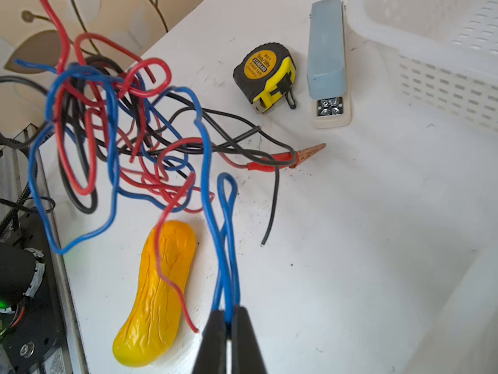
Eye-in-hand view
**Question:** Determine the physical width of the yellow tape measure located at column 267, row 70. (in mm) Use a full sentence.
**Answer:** The physical width of the yellow tape measure located at column 267, row 70 comes out to 71 mm.

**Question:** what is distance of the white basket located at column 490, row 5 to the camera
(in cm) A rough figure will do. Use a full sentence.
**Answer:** In camera coordinates, the white basket located at column 490, row 5 has a depth of 29 cm.

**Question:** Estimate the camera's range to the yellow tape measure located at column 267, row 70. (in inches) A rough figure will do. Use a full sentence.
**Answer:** The z-distance from the camera to the yellow tape measure located at column 267, row 70 is 13 in.

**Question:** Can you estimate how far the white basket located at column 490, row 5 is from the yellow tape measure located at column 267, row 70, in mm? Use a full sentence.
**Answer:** The yellow tape measure located at column 267, row 70 and the white basket located at column 490, row 5 sit about 233 mm from each other.

